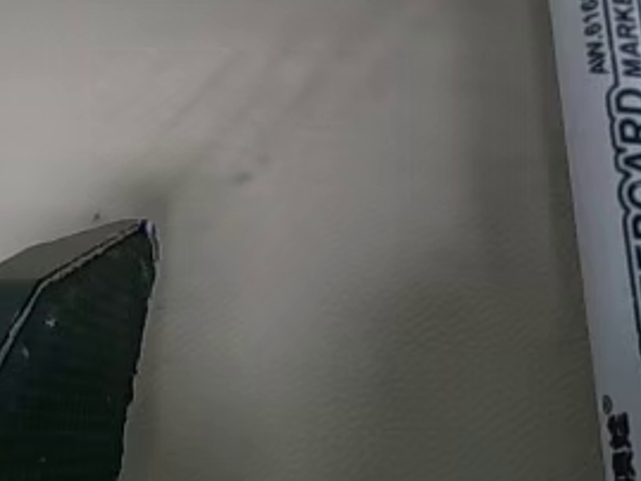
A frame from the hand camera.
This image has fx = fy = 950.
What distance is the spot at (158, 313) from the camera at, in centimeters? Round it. 11
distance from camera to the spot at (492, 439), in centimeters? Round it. 10
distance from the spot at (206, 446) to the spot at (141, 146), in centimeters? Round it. 4
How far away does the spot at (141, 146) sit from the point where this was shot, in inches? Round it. 5
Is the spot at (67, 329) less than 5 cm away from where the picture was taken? No.
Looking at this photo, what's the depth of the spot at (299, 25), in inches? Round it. 5
